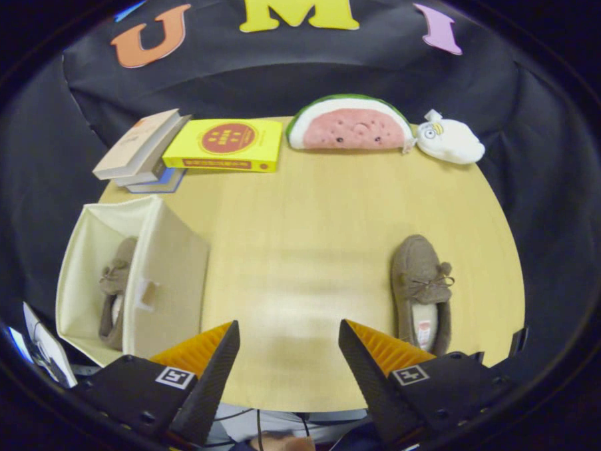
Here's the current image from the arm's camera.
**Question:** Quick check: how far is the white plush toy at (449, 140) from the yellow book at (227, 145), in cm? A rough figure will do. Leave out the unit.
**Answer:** 55

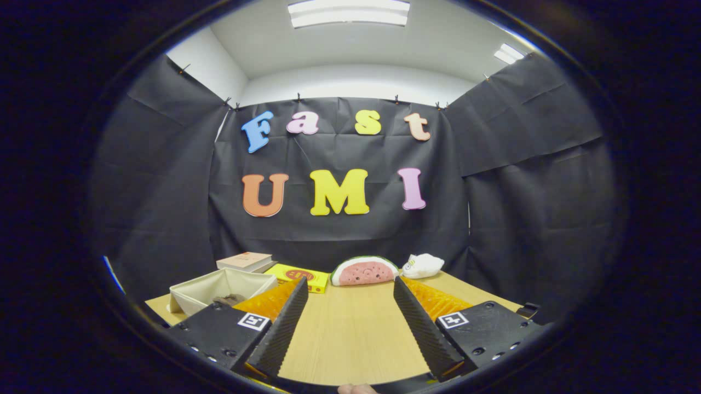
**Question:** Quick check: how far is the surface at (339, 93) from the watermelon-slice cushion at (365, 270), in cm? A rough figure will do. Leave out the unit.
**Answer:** 157

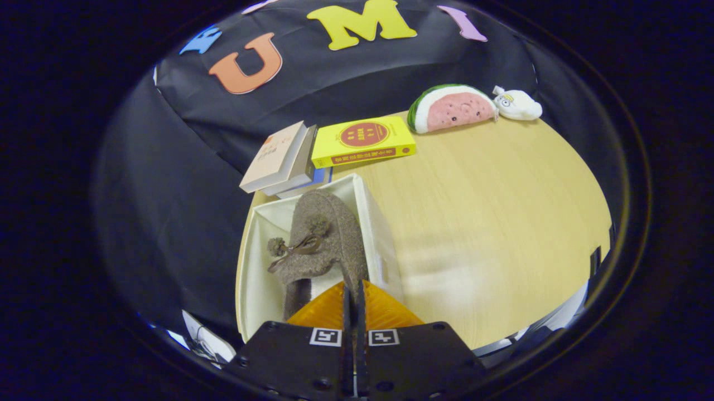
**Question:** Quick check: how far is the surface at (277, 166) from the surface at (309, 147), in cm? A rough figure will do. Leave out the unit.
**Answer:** 12

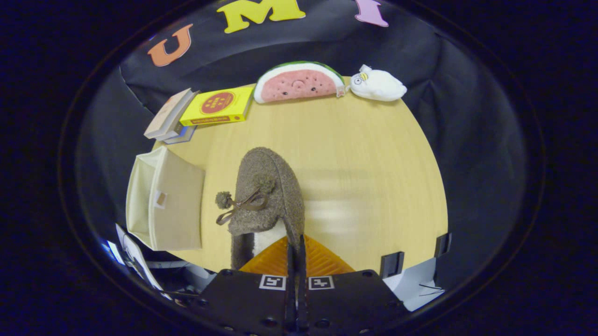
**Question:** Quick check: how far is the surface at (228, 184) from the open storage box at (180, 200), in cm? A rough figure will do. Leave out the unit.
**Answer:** 15

